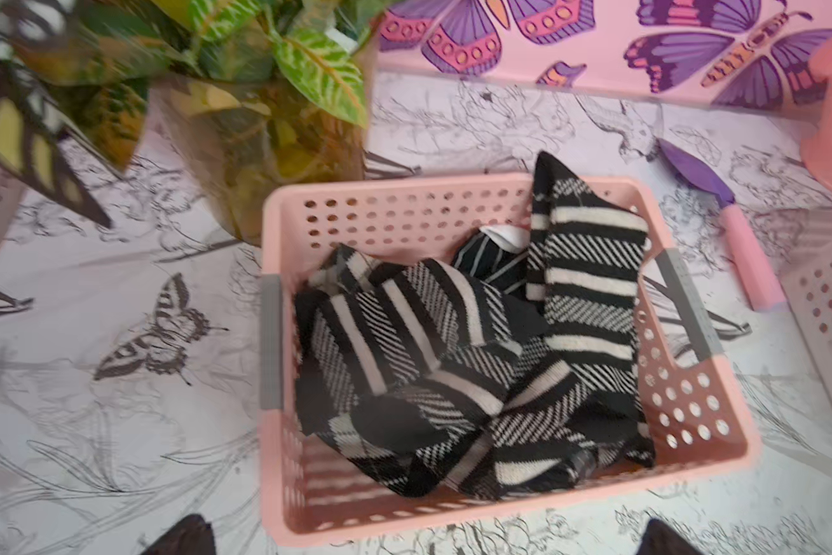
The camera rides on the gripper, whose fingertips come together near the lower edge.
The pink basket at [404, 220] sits 27.0 cm from the gripper's fingertips.
